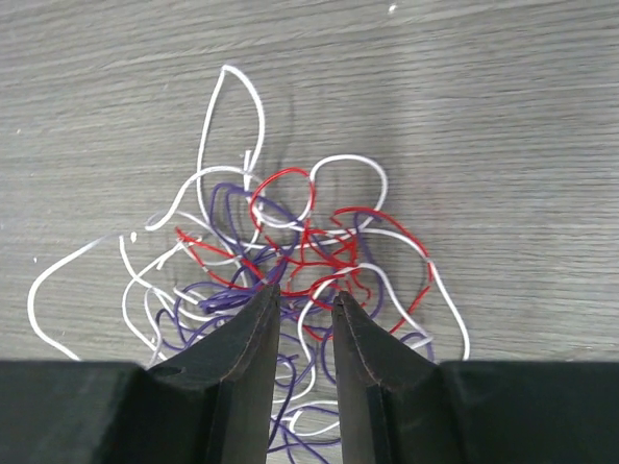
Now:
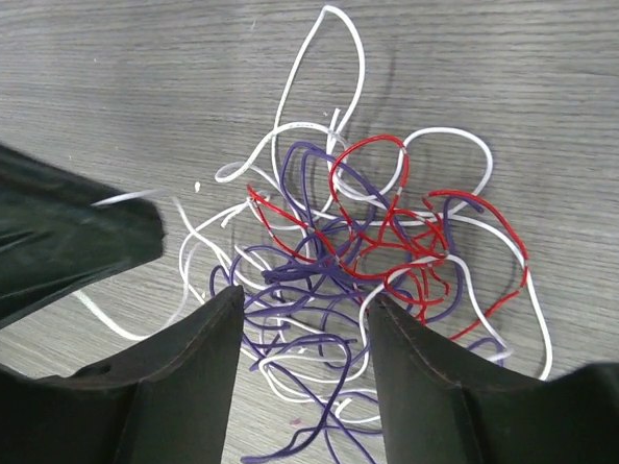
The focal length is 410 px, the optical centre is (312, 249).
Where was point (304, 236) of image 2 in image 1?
[239, 267]
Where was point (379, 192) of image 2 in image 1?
[298, 218]
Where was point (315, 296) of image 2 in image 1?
hidden
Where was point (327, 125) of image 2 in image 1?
[241, 166]
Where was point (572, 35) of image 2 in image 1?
[429, 69]
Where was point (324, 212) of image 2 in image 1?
[254, 243]
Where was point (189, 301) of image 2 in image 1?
[139, 349]
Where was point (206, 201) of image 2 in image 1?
[143, 249]
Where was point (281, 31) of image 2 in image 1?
[192, 88]
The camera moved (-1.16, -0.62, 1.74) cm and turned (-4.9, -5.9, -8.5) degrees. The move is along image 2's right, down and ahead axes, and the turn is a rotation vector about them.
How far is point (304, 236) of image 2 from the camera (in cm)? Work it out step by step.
Match in image 1: (239, 267)
Lens distortion: small
Without the rotation = (239, 267) rotated by (4.9, 5.9, 8.5) degrees = (283, 224)
Shift in x = 283 - 304 = -21 px
Pixels from centre = 283 - 312 = -29 px
Depth = (focal length * move right - pixels from centre * move ahead) / shift = (410 * (-1.16) - (-29) * 1.74) / (-21) = (-475.6 - (-50.46)) / (-21) = -425.14 / (-21) = 20.2 cm
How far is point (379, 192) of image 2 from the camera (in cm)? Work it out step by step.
Match in image 1: (298, 218)
Lens distortion: small
Without the rotation = (298, 218) rotated by (4.9, 5.9, 8.5) degrees = (348, 184)
Shift in x = 348 - 379 = -31 px
Pixels from centre = 348 - 312 = 36 px
Depth = (focal length * move right - pixels from centre * move ahead) / shift = (410 * (-1.16) - 36 * 1.74) / (-31) = (-475.6 - 62.64) / (-31) = -538.24 / (-31) = 17.4 cm
